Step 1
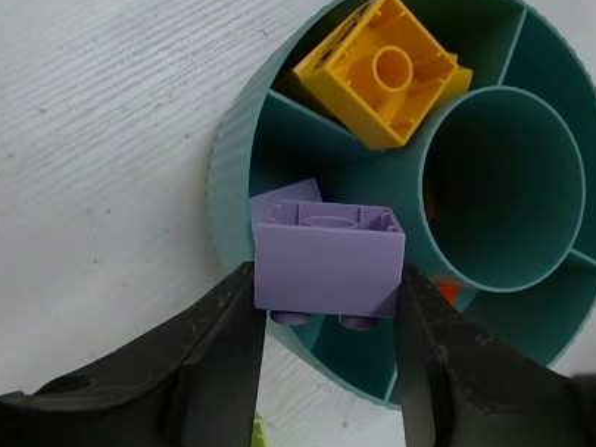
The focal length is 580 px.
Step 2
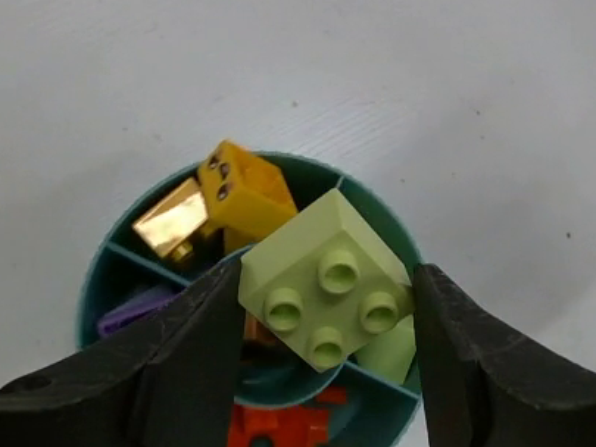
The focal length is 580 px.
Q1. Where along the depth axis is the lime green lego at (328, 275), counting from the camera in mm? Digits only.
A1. 138

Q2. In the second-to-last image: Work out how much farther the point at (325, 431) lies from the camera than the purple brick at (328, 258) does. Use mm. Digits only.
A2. 150

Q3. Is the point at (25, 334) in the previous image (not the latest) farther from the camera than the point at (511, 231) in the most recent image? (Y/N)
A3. N.

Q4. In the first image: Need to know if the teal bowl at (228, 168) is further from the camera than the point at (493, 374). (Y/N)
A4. Y.

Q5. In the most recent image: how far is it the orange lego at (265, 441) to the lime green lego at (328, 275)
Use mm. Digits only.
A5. 172

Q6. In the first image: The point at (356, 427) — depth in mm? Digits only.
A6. 282

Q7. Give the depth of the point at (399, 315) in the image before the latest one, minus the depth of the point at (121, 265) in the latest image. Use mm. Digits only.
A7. -125

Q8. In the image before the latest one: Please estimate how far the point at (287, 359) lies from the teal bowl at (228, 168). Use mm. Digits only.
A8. 119

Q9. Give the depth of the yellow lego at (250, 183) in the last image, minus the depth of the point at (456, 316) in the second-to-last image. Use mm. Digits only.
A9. 131

